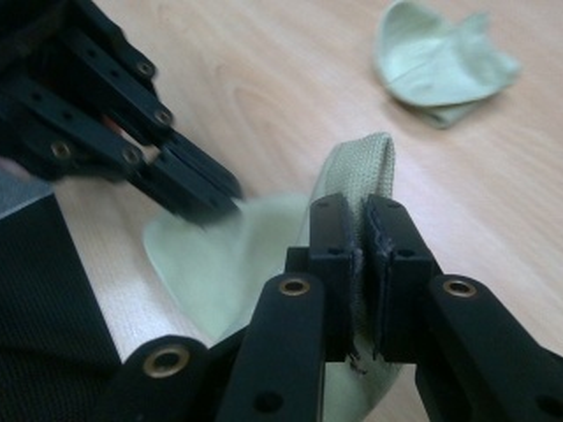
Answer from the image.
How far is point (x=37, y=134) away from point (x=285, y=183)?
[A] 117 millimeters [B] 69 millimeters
[A]

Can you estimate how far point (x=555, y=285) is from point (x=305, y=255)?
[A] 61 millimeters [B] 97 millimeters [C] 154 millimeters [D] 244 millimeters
[C]

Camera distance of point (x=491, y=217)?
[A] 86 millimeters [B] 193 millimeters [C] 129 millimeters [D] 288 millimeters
[B]

